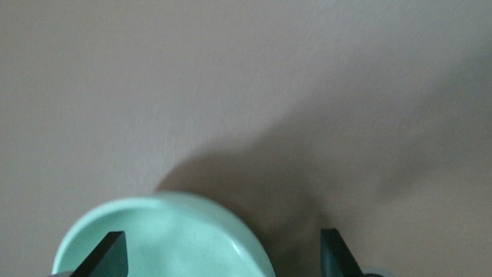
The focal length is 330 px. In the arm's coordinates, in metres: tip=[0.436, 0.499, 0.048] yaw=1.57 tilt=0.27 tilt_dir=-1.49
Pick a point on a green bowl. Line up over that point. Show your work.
Green bowl: pixel (198, 263)
Going straight down, the gripper lands at: (250, 196)
Offset right in the picture: about -0.033 m
Offset up in the picture: about -0.045 m
Picture right, in the arm's axes = (cos(yaw), sin(yaw)) = (cos(1.57), sin(1.57)) = (0.001, 1.000)
Picture up, in the arm's axes = (-sin(yaw), cos(yaw)) = (-1.000, 0.001)
Move = offset right * picture right + offset up * picture up = -0.033 * (0.001, 1.000) + (-0.045) * (-1.000, 0.001) = (0.045, -0.033) m
Goal = tip + move = (0.436, 0.499) + (0.045, -0.033) = (0.481, 0.466) m
Length of the move = sqrt(0.045^2 + (-0.033)^2) = 0.056 m
Lined up to begin with (within 0.02 m)? 0.056 >= 0.02, so no
